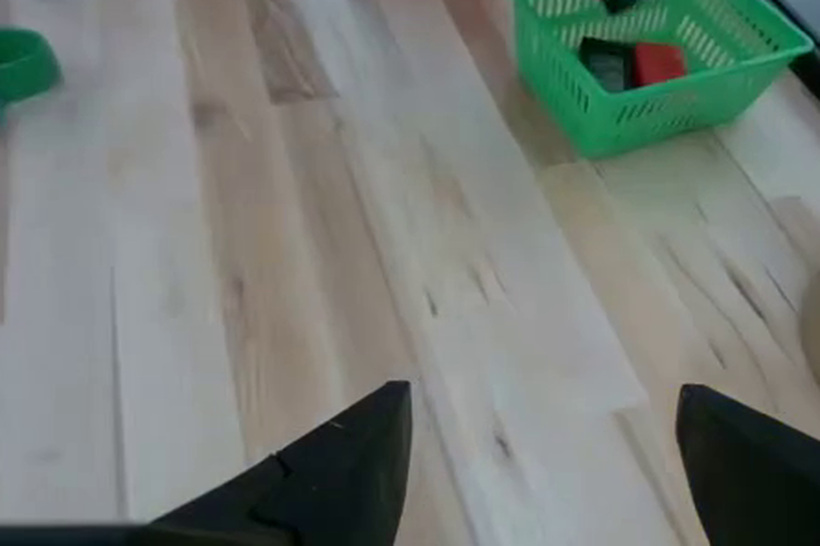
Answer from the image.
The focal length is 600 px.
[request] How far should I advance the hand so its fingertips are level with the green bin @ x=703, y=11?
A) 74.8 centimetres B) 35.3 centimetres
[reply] B
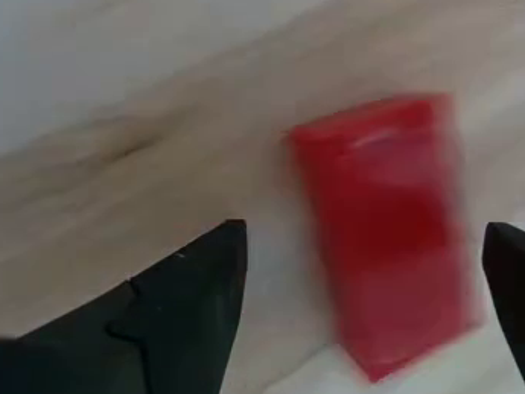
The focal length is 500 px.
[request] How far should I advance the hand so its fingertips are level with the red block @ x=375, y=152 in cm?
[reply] 0.9 centimetres
